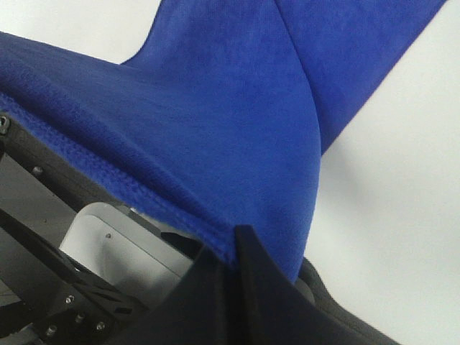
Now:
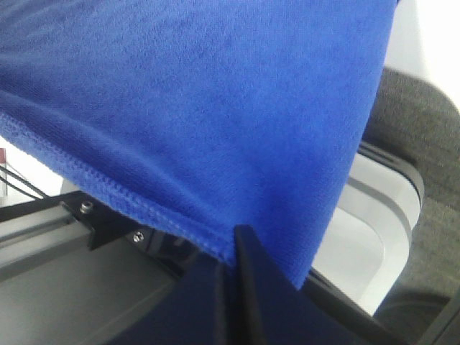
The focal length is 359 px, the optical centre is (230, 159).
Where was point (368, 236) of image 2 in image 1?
out of view
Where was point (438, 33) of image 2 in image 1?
[317, 239]
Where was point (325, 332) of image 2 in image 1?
on the gripper
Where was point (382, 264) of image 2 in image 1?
out of view
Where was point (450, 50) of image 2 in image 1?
[324, 250]
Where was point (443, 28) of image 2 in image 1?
[320, 237]
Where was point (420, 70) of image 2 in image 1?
[308, 258]
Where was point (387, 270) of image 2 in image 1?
out of view
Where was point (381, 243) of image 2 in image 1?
out of view
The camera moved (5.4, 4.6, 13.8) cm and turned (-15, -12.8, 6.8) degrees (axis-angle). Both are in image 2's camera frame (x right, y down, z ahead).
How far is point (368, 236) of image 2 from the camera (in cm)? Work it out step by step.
Same point in image 1: out of view, so can't triangulate
Depth by eye ≈ 44.1 cm
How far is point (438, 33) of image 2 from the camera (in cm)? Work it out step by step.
Same point in image 1: (317, 239)
Lens distortion: small
With the camera's turn undone = (317, 239) rotated by (15, 12.8, -6.8) degrees = (410, 130)
Parallax in y = 130 − 33 = 97 px
Pixels from centre = 130 − 159 = -29 px
Depth = (focal length × move down − pixels from centre × move ahead) / parallax = (359 × 4.6 − (-29) × 13.8) / 97 = (1651.4 − (-400.2)) / 97 = 2051.6 / 97 = 21.2 cm
